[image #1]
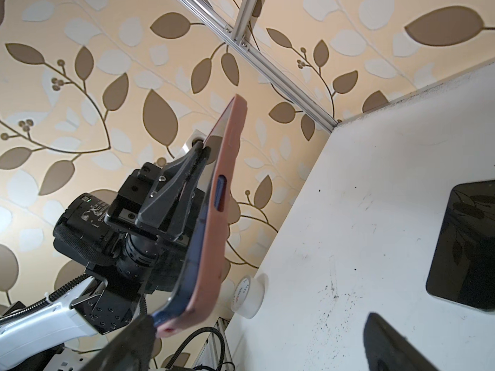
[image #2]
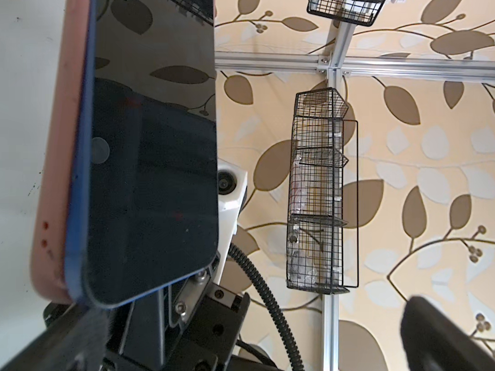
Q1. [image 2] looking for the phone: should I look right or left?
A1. Left.

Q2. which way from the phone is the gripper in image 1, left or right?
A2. Left.

